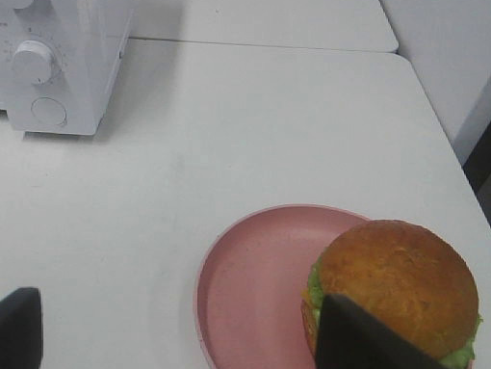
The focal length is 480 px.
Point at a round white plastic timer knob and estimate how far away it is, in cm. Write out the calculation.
Position in the image: (34, 62)
Endpoints: (18, 78), (48, 48)
Apparent size = √((48 − 18)² + (78 − 48)²) = 42 px
Physical size ≈ 4.1 cm
Depth = focal length × physical size ÷ apparent size = 480 × 4.1 ÷ 42 = 46.9 cm
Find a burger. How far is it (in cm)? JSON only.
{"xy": [391, 265], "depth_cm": 31.5}
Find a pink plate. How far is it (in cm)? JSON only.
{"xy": [252, 281], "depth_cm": 41.6}
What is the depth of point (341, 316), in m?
0.110
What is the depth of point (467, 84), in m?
0.539
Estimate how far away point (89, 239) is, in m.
0.445
